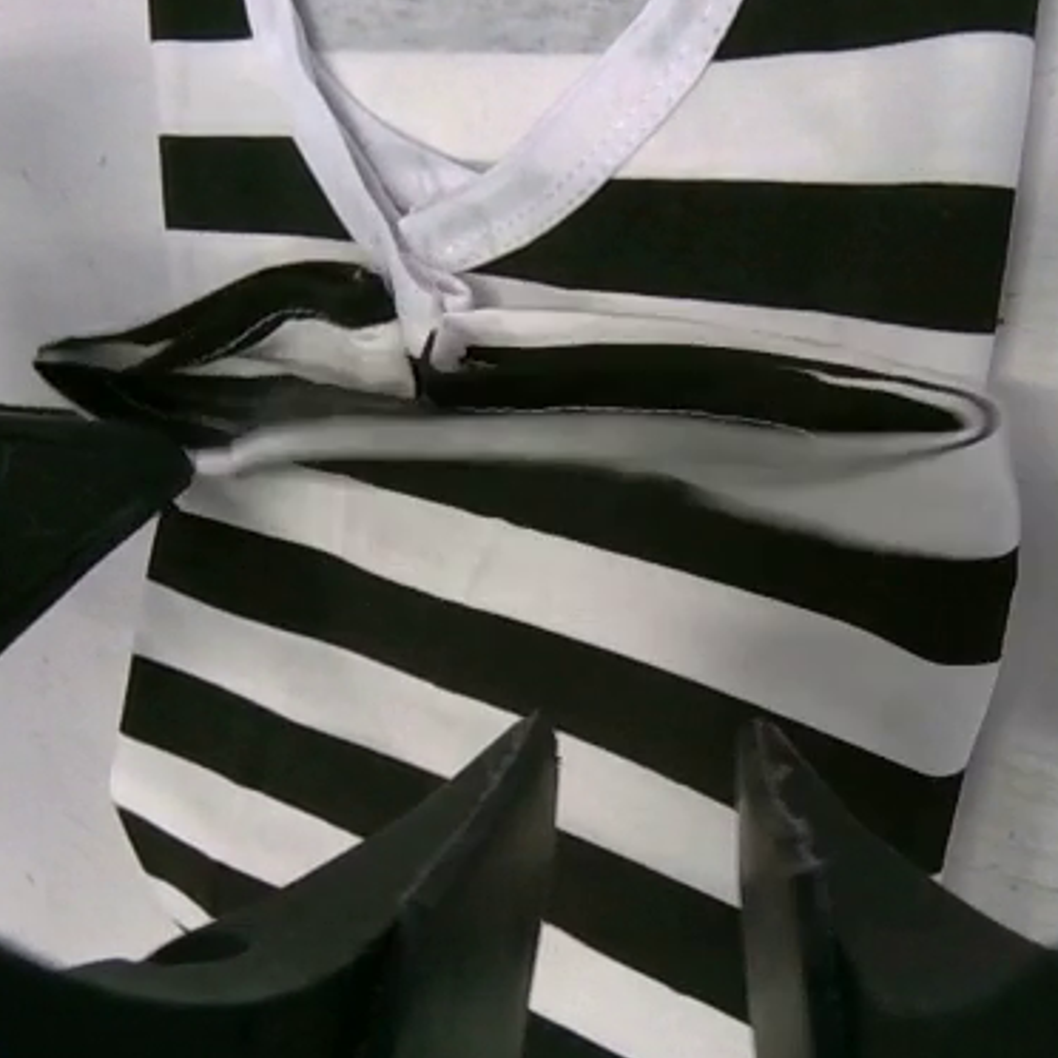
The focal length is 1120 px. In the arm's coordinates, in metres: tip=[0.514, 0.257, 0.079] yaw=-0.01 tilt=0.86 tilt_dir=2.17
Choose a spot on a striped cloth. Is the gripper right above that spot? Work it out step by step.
Striped cloth: at (789, 251)
Where the gripper would land: (800, 680)
Error right in the image ≈ -0.008 m
Error up in the image ≈ 0.069 m
Image right, in the arm's axes = (cos(yaw), sin(yaw)) = (cos(-0.01), sin(-0.01)) = (1.000, -0.010)
Image up, in the arm's axes = (-sin(yaw), cos(yaw)) = (0.010, 1.000)
Move = error right × image right + error up × image up = -0.008 × (1.000, -0.010) + 0.069 × (0.010, 1.000) = (-0.007, 0.069) m
Goal = tip + move = (0.514, 0.257) + (-0.007, 0.069) = (0.507, 0.326) m
Length of the move = √((-0.007)² + 0.069²) = 0.069 m
Lined up (within 0.02 m)? 0.069 ≥ 0.02, so no
